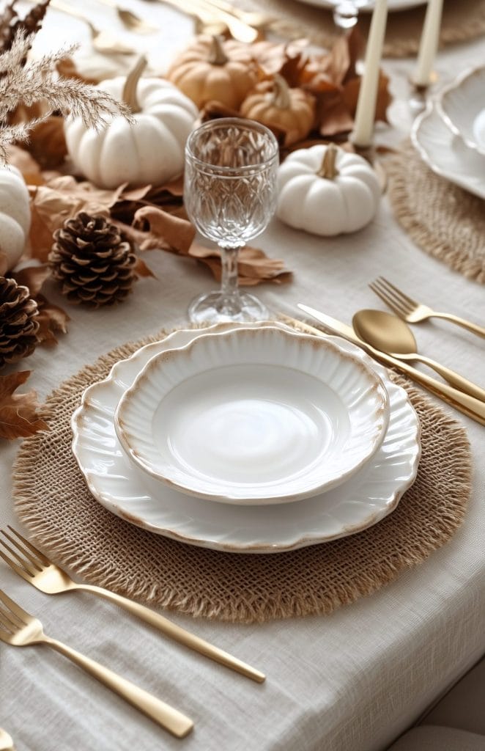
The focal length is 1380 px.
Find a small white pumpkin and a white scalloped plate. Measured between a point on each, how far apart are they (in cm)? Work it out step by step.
Small white pumpkin: pixel (137, 138), depth ≈ 139.9 cm
White scalloped plate: pixel (239, 520), depth ≈ 102.8 cm
Gap across the image ≈ 36.3 cm
Depth gap = 139.9 - 102.8 = 37.1 cm
Straight-line distance = √(gap across the image² + depth gap²) = √(36.3² + 37.1²) = 51.9 cm
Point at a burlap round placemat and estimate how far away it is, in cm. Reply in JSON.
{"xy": [231, 571], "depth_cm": 102.4}
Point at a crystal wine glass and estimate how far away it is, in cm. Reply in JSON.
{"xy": [231, 204], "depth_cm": 122.7}
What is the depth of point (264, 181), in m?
1.220
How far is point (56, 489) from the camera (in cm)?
108.4
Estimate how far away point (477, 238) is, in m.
1.392
